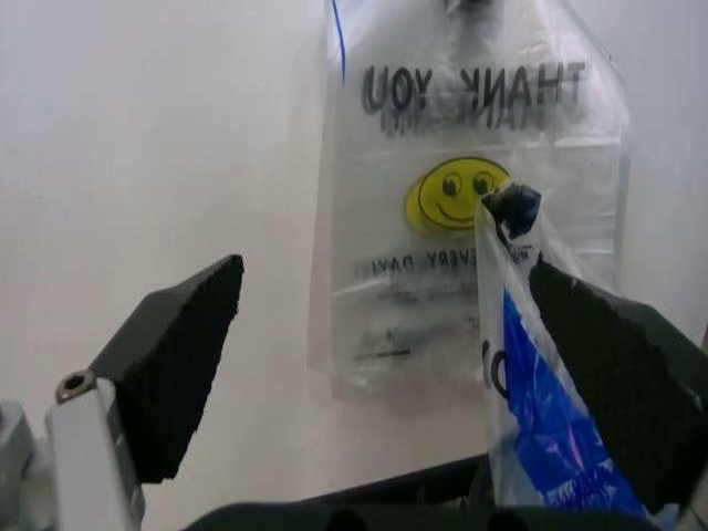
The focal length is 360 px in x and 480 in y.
**If I'm looking through this camera, how far away is the hanging bag @ <466, 200>? Measure in metres. Digits only.**
0.40

**Say which is nearer to the lens: point <664, 478> or point <538, 127>.**
point <664, 478>

**Please compare point <399, 247> and point <344, 92> and say which is nearer to the camera.**
point <344, 92>

**Is point <311, 59> nearer the camera than point <443, 462> is? Answer yes or no.**
yes

